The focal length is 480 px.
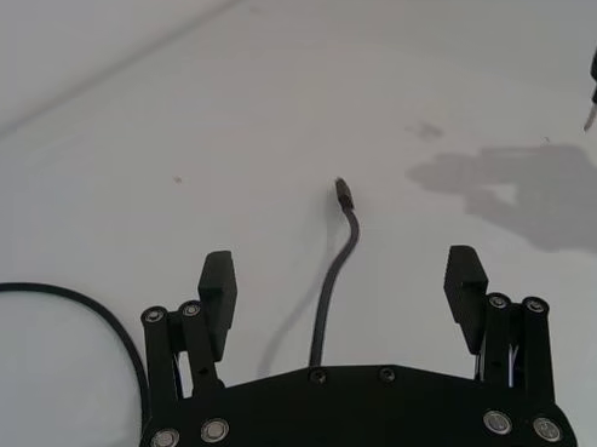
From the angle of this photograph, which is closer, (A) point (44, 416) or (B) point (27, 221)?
(A) point (44, 416)

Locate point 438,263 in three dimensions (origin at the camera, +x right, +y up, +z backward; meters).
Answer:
(0.095, -0.027, -0.315)

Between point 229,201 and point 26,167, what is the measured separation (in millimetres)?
179

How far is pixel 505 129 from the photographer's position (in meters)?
0.423

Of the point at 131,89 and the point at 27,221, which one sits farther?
the point at 131,89

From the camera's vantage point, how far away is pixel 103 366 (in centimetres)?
28.4

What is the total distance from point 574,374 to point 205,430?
0.233 metres

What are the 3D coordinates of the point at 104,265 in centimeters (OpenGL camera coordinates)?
(-13.2, -2.9, -33.3)

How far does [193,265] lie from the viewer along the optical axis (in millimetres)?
325

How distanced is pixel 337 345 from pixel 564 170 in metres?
0.248

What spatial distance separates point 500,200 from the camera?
0.355 meters

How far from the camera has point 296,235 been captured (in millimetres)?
343

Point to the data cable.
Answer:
[344, 195]

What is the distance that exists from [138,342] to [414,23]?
1.626 feet

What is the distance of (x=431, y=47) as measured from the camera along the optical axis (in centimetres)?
54.1

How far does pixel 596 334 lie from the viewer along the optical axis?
0.881 feet

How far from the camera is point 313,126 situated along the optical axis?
44.9 centimetres

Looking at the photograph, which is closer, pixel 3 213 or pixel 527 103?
pixel 3 213
